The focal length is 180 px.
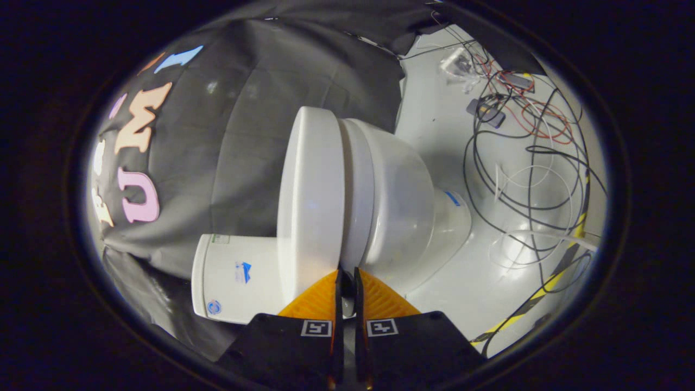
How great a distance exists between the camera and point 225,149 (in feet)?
1.590

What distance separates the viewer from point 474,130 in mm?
380

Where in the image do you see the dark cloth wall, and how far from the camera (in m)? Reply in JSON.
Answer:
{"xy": [239, 109], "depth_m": 0.446}

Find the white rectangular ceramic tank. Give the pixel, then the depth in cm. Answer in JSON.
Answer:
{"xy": [234, 280], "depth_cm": 33.8}

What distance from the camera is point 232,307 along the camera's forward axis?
10.76 inches

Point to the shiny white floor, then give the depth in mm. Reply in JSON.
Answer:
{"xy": [434, 109], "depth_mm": 508}

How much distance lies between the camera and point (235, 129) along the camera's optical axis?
1.553 ft

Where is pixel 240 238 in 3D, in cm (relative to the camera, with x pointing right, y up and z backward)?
(-34.7, -12.6, -46.4)

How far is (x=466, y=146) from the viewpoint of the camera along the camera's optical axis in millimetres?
407

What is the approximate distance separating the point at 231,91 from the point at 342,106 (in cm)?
44.7

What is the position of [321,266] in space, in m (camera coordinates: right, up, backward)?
(-0.024, -0.057, -0.129)

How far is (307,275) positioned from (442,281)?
0.463 m

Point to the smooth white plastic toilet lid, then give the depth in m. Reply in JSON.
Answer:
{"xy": [312, 201], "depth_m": 0.118}

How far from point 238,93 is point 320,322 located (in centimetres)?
73.3

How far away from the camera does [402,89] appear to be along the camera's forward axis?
0.655 metres

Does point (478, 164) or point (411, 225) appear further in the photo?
point (478, 164)

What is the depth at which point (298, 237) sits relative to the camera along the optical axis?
0.118 metres

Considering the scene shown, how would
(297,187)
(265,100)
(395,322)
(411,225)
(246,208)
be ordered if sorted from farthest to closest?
(246,208) → (265,100) → (411,225) → (297,187) → (395,322)

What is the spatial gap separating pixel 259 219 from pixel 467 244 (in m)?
0.713

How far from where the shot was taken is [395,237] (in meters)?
0.143

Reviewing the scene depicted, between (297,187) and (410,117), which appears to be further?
(410,117)

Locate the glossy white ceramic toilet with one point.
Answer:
[396,207]
